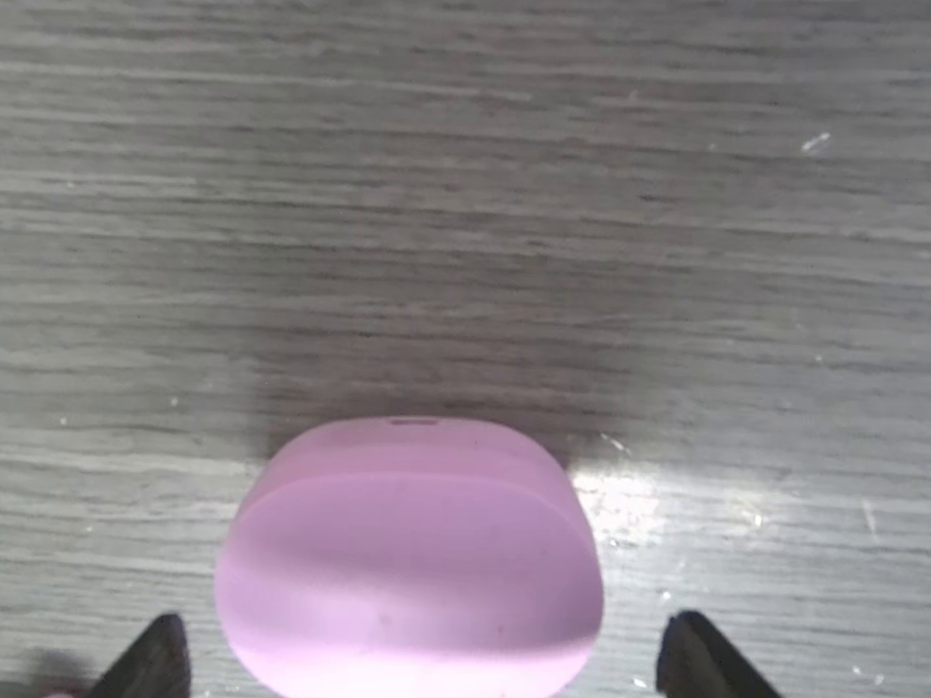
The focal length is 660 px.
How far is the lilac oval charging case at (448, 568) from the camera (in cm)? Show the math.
True size ≈ 5.6 cm
Edge pixels: (216, 568), (599, 568)
Size in the image = 599 - 216 = 383 px
Distance from the camera = focal length · true size / size in the image = 660 · 5.6 / 383 = 9.7 cm
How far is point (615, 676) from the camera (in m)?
0.129
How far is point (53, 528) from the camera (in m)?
0.127
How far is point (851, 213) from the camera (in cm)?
10.7
